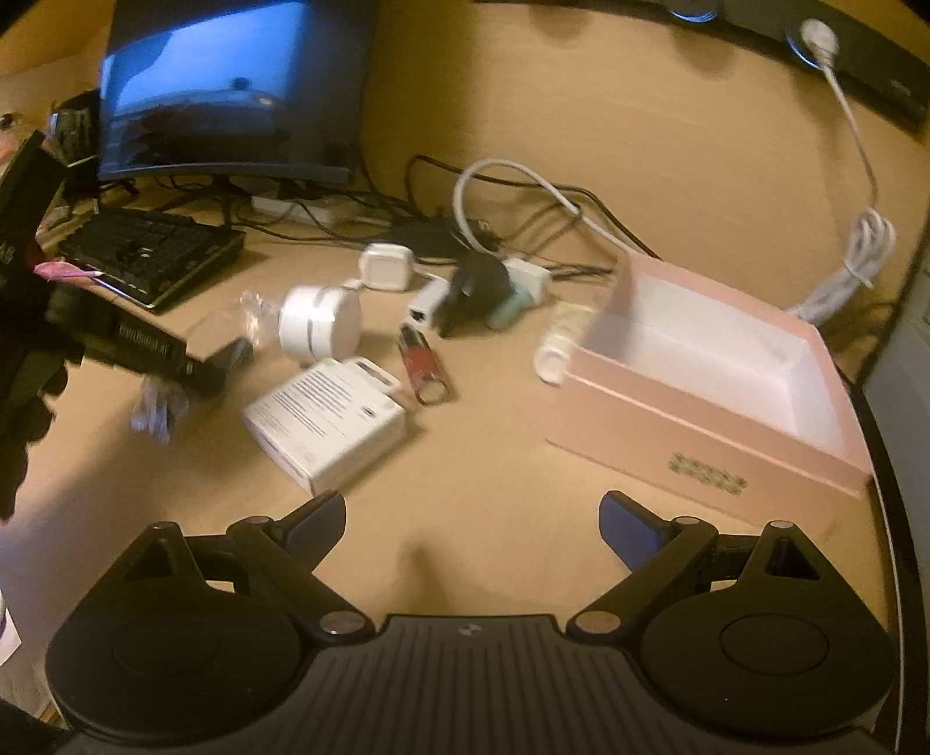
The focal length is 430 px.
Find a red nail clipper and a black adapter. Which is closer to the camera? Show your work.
Red nail clipper: pixel (422, 366), depth ≈ 28.1 cm
Black adapter: pixel (474, 287), depth ≈ 32.9 cm
Comparison: 28.1 < 32.9
Answer: red nail clipper
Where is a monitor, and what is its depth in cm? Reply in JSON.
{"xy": [232, 93], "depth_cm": 37.8}
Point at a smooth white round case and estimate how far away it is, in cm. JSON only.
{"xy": [319, 322], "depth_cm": 26.1}
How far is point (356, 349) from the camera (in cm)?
31.8
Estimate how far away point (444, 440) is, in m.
0.255
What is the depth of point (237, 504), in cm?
20.3
